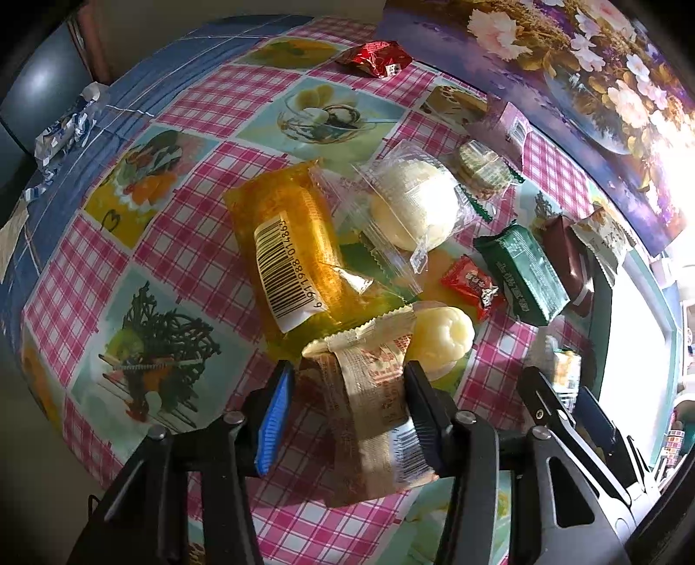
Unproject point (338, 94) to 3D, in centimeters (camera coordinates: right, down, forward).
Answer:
(-0.8, -19.8, 20.4)

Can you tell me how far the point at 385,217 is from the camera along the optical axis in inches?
5.20

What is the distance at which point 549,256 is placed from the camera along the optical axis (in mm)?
174

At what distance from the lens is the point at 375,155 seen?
18.6 cm

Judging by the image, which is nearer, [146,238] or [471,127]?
[146,238]

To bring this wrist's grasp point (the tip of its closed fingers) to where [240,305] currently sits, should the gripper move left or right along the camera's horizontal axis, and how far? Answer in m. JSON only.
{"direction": "left", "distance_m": 0.062}

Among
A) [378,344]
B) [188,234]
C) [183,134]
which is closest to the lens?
[378,344]

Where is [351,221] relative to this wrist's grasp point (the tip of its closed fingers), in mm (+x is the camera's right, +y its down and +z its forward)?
(3, -76, 10)

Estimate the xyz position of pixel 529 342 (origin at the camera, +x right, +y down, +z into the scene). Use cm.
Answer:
(13.4, 3.2, 16.0)

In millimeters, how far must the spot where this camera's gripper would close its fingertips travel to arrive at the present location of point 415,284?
62

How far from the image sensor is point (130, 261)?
0.484ft

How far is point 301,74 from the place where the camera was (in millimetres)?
211

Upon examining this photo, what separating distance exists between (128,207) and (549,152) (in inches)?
18.04

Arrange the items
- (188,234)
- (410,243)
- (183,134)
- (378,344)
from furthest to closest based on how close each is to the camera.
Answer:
(183,134), (188,234), (410,243), (378,344)

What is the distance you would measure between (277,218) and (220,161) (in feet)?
0.354

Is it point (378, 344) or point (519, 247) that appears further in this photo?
point (519, 247)

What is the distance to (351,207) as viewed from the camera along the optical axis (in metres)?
0.137

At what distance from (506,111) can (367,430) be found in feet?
0.937

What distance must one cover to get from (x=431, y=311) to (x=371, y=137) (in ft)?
0.512

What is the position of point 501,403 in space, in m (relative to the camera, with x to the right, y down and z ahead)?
(0.104, 0.071, 0.148)

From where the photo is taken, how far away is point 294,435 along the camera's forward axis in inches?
5.24

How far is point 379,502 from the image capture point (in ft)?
0.410

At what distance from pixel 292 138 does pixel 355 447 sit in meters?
0.214

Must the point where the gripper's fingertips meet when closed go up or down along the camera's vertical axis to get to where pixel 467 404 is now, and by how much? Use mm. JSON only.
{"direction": "down", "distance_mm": 32}

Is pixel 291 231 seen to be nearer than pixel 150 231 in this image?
Yes

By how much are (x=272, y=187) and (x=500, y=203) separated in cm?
18.1

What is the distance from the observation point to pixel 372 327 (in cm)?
12.2
